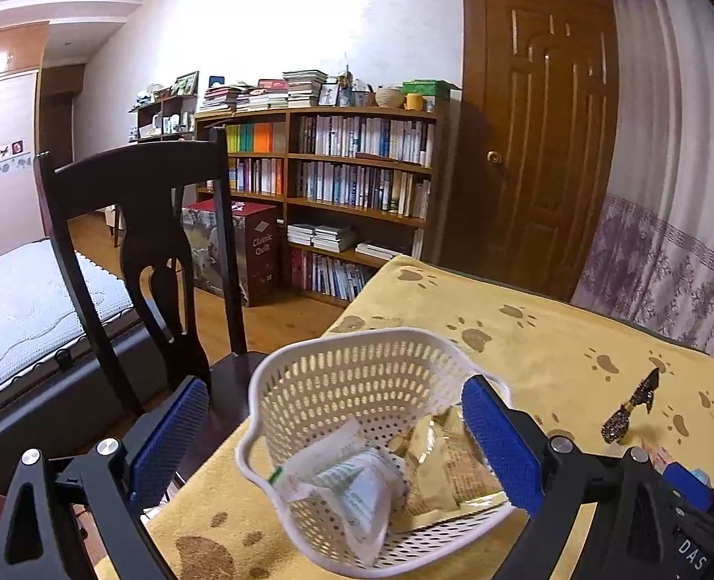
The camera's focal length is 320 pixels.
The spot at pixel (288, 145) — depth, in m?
1.578 meters.
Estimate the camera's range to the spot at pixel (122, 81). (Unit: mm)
2283 millimeters.
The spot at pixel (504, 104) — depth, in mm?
1267 millimeters.
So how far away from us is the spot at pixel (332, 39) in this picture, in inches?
56.3 inches.
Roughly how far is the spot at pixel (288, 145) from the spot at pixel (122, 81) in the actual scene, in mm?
2863 millimeters.
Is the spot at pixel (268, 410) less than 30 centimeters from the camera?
Yes.
